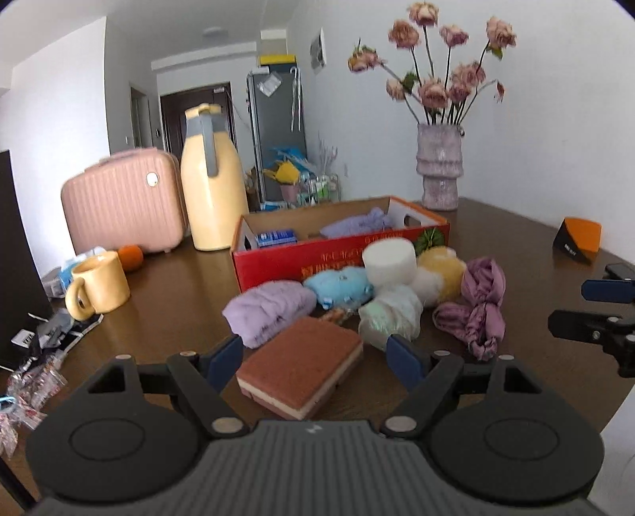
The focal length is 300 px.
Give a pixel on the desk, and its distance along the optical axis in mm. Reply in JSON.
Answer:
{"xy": [179, 302], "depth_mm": 421}

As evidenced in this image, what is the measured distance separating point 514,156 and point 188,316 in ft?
2.907

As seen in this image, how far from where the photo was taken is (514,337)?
0.883 ft

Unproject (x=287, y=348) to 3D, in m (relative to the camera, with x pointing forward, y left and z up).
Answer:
(0.252, 0.025, -0.073)

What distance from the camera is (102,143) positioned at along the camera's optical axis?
206.3 centimetres

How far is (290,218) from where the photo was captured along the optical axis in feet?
1.990

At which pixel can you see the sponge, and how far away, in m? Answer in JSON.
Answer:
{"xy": [302, 371], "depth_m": 0.228}

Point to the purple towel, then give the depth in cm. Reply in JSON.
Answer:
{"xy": [270, 312], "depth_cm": 31.1}

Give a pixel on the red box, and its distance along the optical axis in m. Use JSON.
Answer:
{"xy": [298, 258], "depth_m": 0.399}

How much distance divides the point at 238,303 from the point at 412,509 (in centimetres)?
30.3

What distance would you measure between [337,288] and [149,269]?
16.95 inches

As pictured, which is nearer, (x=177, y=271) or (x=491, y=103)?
(x=177, y=271)

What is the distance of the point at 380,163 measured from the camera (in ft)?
5.082

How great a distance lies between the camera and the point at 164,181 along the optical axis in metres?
0.573

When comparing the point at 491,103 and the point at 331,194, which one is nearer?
the point at 491,103

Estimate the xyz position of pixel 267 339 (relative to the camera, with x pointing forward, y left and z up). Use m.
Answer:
(0.320, 0.053, -0.082)

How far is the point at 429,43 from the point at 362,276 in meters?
1.053

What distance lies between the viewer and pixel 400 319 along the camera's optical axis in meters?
0.259

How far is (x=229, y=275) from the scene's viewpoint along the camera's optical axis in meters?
0.494

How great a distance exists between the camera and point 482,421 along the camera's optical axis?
0.173 ft
